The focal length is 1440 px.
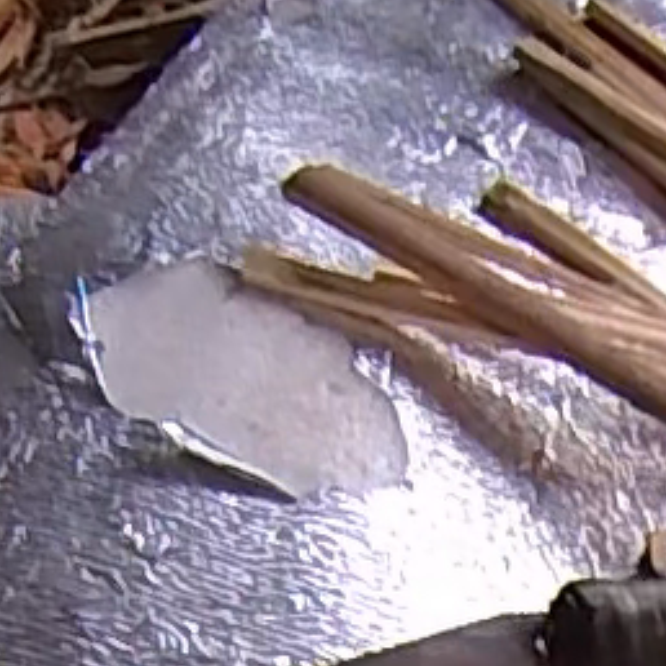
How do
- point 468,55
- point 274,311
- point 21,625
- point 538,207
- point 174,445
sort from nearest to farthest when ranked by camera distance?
1. point 21,625
2. point 174,445
3. point 274,311
4. point 538,207
5. point 468,55

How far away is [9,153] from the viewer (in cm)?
162.9

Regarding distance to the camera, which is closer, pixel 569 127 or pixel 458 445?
pixel 458 445

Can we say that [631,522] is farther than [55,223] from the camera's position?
No

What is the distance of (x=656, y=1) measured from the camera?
967 mm

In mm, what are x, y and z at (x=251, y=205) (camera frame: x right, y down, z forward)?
(-40, -62, 720)

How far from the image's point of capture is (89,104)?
1.681m

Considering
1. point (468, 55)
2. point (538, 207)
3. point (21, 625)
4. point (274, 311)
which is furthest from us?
point (468, 55)

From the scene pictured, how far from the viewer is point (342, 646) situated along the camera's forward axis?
52.5cm

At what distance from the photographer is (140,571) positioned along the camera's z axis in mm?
531

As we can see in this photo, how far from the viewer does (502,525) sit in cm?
59.9

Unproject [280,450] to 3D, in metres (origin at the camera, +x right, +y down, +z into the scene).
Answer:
(-0.022, 0.048, 0.590)

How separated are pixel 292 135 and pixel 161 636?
35.3 centimetres

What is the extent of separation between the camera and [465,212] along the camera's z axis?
0.767 metres

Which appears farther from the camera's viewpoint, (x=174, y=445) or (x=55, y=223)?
(x=55, y=223)

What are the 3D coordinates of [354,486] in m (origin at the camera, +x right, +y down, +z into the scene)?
(0.009, 0.062, 0.587)

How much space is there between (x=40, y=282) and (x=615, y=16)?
46.3 centimetres

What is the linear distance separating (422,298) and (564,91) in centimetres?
23.7

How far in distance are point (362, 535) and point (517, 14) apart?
0.465m

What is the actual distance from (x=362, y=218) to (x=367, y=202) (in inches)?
0.62

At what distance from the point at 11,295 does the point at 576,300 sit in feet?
0.862

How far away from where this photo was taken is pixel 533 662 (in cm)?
53.4

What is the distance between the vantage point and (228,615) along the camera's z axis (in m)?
0.525
